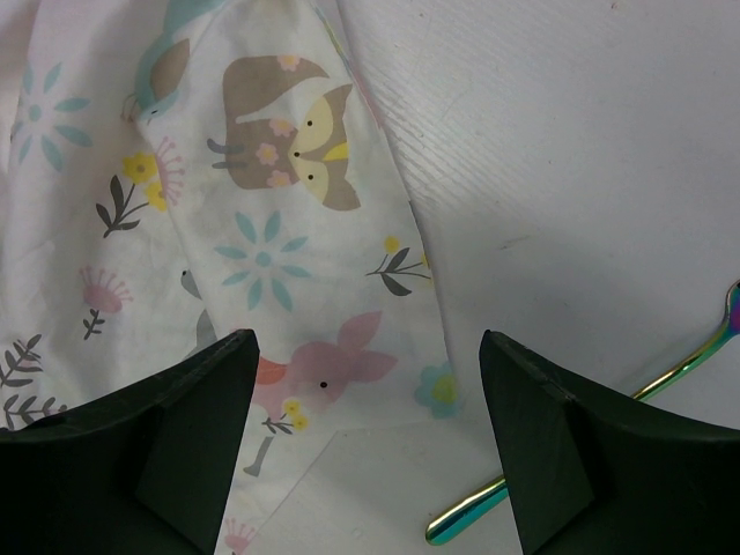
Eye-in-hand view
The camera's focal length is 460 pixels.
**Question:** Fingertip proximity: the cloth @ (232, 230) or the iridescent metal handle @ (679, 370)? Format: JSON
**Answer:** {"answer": "cloth"}

